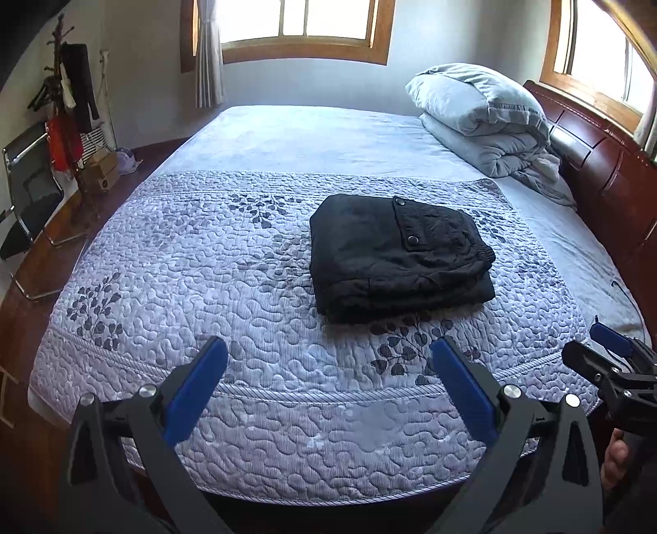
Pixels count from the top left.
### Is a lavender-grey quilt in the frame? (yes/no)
yes

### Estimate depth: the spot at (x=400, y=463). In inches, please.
around 9.7 inches

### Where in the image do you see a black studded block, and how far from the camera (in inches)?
black studded block not visible

